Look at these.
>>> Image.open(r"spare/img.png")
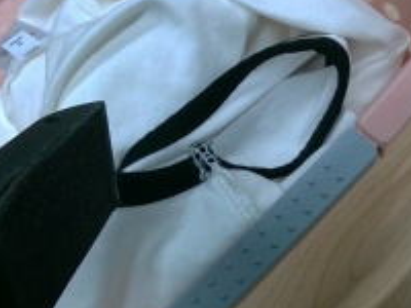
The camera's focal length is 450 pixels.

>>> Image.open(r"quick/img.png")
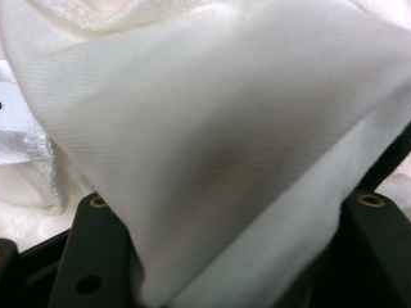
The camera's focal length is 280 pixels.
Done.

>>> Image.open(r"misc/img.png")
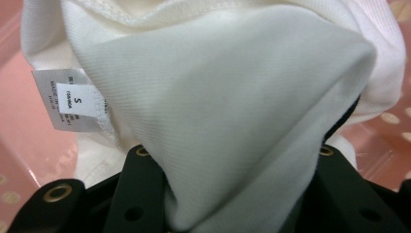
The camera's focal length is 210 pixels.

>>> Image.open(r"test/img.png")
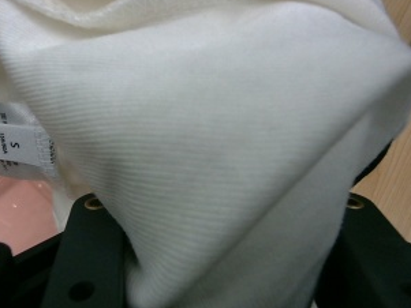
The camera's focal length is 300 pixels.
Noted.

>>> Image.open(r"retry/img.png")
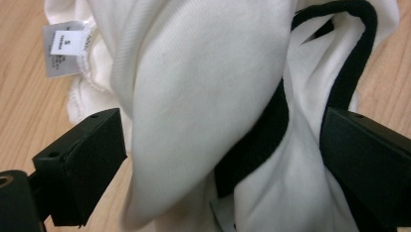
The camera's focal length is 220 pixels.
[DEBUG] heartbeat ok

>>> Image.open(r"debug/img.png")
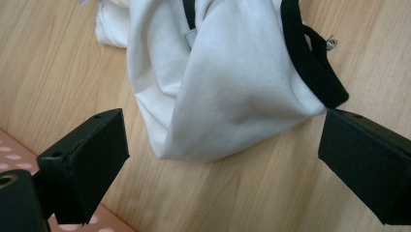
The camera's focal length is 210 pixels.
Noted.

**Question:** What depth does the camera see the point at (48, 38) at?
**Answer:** Its depth is about 21.0 cm.

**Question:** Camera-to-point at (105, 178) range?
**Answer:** Estimated at 7.5 cm.

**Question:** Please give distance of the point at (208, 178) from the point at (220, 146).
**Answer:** That's roughly 3.0 cm.

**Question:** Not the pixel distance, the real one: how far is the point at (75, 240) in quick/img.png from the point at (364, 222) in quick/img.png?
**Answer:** Best guess: 6.8 cm.

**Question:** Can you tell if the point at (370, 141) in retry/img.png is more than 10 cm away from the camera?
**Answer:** no

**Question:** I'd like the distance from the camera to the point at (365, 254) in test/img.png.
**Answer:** Close to 6.3 cm.

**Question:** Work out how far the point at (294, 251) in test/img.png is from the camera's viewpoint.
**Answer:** It's 6.2 cm away.

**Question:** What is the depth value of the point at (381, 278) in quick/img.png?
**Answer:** Looks like 5.5 cm.

